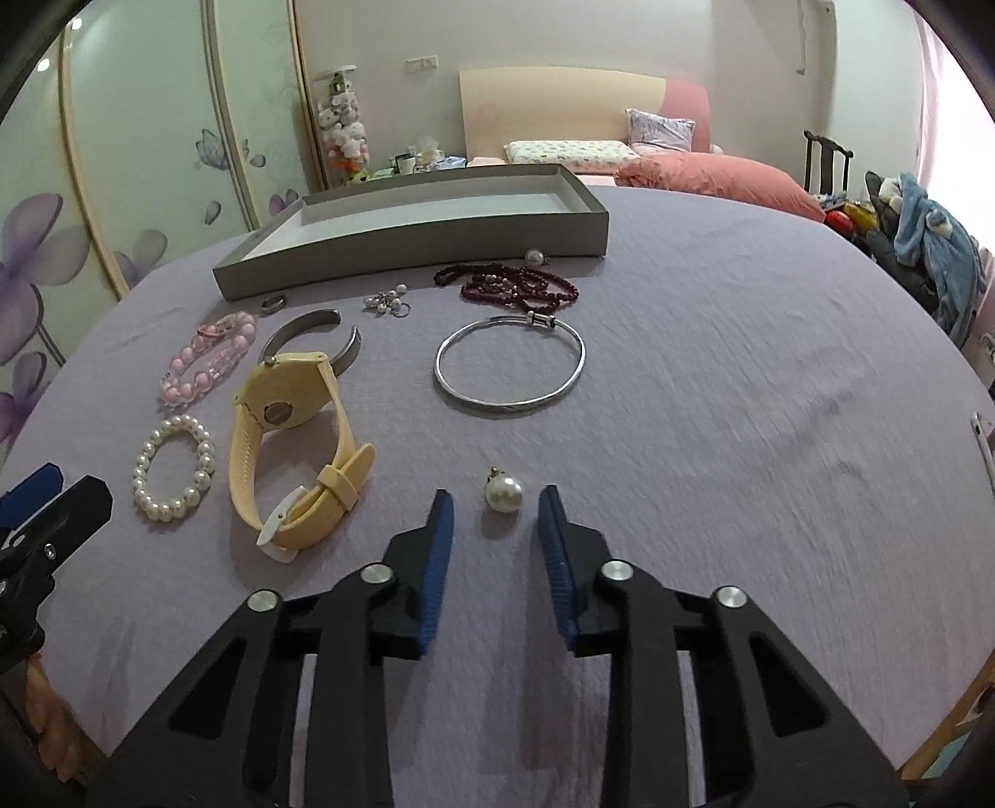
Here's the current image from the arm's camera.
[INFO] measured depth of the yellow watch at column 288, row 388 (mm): 142
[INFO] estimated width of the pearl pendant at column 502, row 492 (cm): 1.3
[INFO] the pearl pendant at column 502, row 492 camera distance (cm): 12.1
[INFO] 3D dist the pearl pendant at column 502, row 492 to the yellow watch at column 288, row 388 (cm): 9.7
